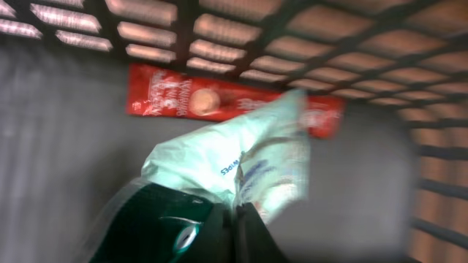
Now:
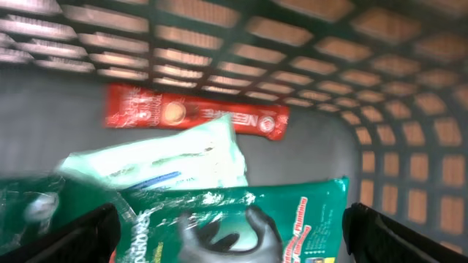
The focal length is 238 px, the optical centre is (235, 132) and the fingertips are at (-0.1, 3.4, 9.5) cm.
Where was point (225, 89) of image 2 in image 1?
[268, 75]
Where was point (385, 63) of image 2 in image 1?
out of view
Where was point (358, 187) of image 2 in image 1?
[417, 197]
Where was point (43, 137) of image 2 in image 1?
[57, 126]
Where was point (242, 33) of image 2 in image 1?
out of view
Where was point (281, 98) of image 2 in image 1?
[334, 89]
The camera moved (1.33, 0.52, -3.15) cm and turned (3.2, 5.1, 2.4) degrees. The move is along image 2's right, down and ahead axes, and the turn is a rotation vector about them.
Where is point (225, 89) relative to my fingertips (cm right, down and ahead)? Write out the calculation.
Same point in image 1: (268, 75)
Lens distortion: small
Without the rotation = (268, 75) rotated by (-3.2, -5.1, -2.4) degrees = (244, 88)
Shift in x = 244 - 225 = 19 px
Pixels from centre = 244 - 235 = 9 px
Depth = (focal length · move right - pixels from centre · move ahead) / shift = (238 · 1.33 - 9 · (-3.15)) / 19 = (316.54 - (-28.35)) / 19 = 344.89 / 19 = 18.2 cm
Right of the camera = (x - centre x) · depth / focal length = (225 - 235) · 18.2 / 238 = -0.8 cm
Down from the camera = (y - centre y) · depth / focal length = (89 - 132) · 18.2 / 238 = -3.3 cm
Offset = (right, down, depth) - fingertips = (-0.8, -3.3, 18.2) - (-0.1, 3.4, 9.5) = (-0.7, -6.7, 8.7) cm
Is that point where the fingertips would close? no
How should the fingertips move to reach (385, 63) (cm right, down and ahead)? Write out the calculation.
Same point in image 1: out of view, so can't triangulate
Estimated depth ≈ 12.2 cm
Right of the camera = (x - centre x) · depth / focal length = (385 - 235) · 12.2 / 238 = 7.7 cm
Down from the camera = (y - centre y) · depth / focal length = (63 - 132) · 12.2 / 238 = -3.5 cm
Offset = (right, down, depth) - fingertips = (7.7, -3.5, 12.2) - (-0.1, 3.4, 9.5) = (7.8, -6.9, 2.7) cm
Is that point where the fingertips would close? no
